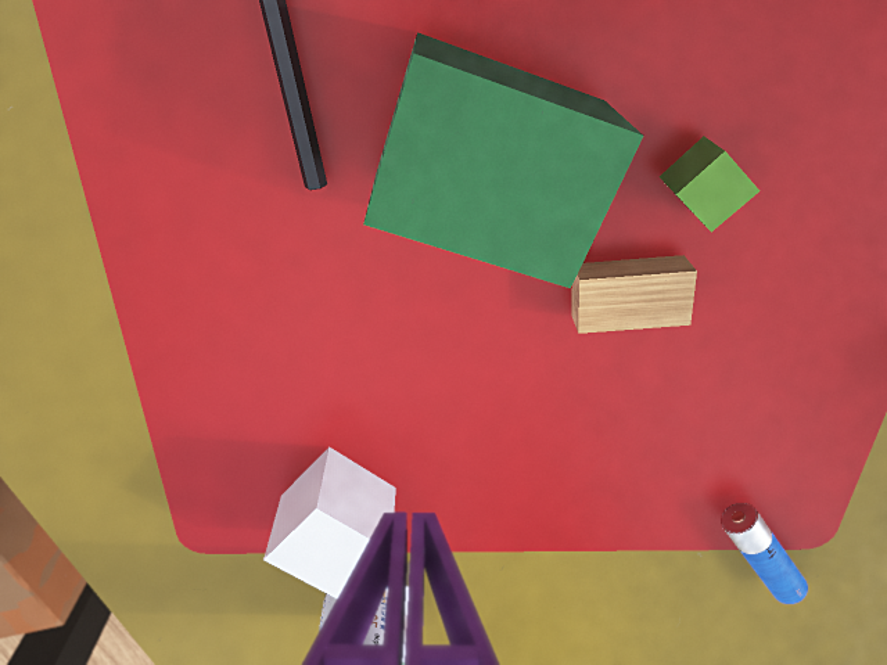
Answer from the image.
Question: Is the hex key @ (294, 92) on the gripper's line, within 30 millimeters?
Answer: no

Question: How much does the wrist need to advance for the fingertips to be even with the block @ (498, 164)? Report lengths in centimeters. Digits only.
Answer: 12.4

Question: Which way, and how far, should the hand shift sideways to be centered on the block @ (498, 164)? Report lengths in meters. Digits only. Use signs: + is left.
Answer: -0.022

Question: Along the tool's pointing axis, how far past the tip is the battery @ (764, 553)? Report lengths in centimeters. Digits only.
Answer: 15.6

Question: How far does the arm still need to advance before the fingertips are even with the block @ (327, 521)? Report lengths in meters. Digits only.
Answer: 0.133

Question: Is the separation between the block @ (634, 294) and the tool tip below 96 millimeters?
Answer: no

